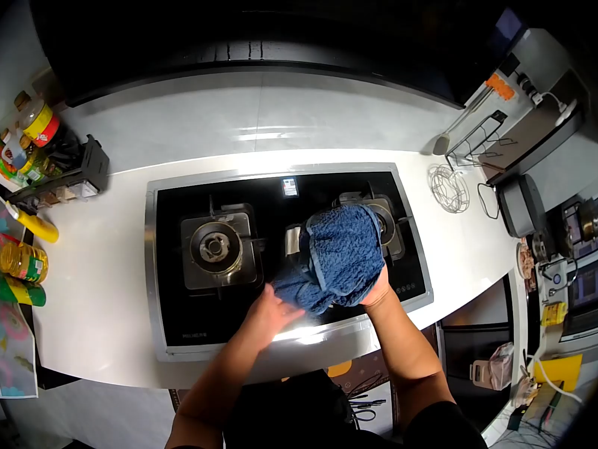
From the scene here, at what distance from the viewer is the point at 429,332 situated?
130.8 cm

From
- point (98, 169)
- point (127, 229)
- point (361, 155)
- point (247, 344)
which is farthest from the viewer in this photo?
point (361, 155)

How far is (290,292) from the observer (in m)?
0.354

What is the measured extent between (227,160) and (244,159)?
4.8cm

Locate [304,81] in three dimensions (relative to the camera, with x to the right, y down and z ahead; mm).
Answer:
(18, -316, 441)

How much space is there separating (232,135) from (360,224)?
42.4 cm

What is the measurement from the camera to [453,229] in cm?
70.8

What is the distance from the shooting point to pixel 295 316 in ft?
1.334

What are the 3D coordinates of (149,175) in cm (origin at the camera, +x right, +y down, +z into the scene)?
(-42.8, -14.3, 55.0)

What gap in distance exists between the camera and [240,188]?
1.905 ft

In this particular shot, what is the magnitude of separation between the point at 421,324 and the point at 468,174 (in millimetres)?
744

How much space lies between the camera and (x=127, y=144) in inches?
18.28

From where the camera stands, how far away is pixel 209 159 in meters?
0.607

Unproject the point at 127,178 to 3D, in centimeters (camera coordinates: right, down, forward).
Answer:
(-50.4, -13.8, 53.2)

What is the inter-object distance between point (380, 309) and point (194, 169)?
0.573 m

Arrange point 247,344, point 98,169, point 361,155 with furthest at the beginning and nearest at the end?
1. point 361,155
2. point 98,169
3. point 247,344

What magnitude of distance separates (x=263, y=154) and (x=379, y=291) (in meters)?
0.497

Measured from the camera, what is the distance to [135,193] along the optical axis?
523mm

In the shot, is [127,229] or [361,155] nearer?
[127,229]

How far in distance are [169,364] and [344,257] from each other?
47.9 centimetres

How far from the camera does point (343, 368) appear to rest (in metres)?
1.108
